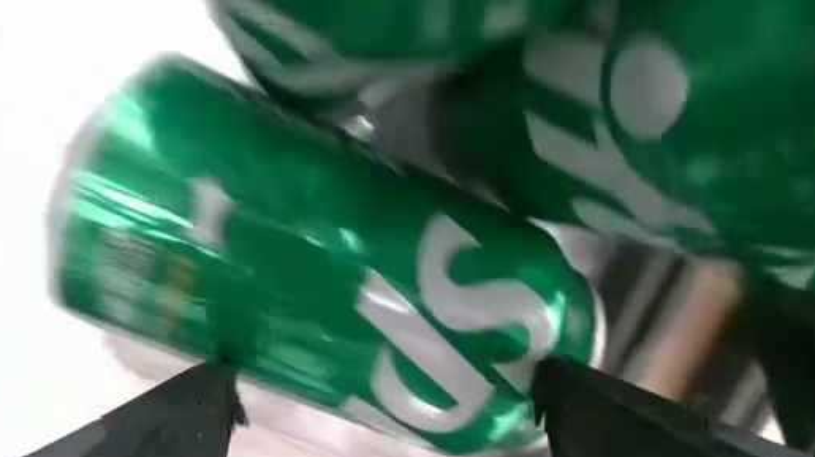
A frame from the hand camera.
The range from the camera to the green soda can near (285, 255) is 9cm.
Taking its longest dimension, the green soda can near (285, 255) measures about 9cm.
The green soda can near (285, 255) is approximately 5cm in width.
